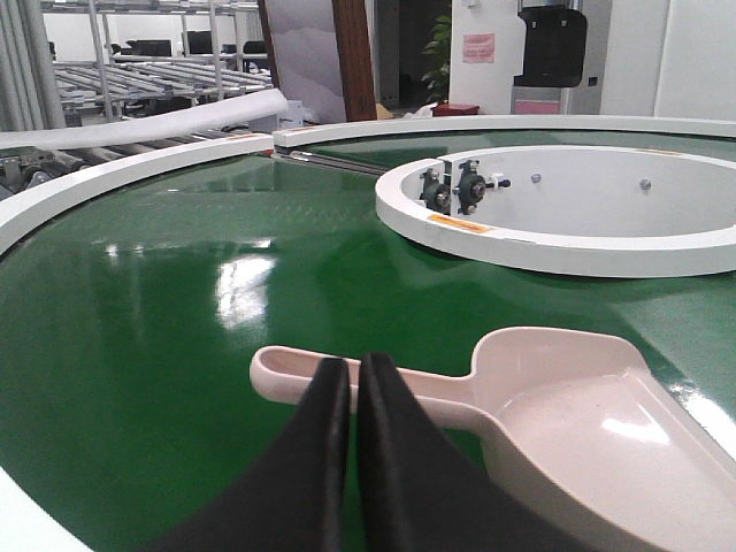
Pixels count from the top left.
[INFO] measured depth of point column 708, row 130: 1421 millimetres
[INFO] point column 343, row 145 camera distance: 1449 millimetres
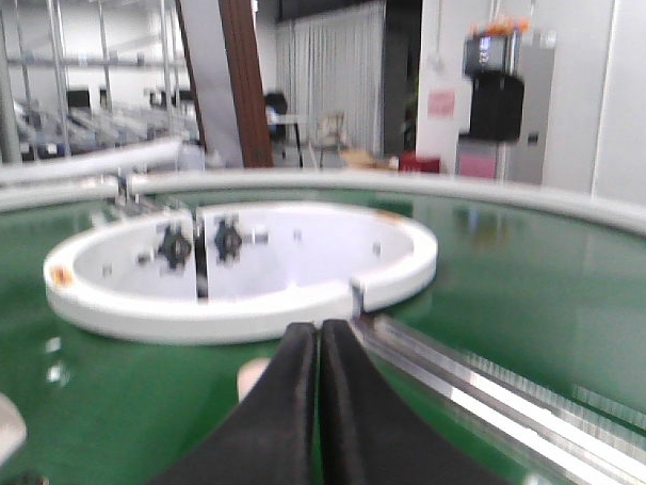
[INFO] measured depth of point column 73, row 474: 420 millimetres
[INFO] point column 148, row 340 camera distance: 626 millimetres
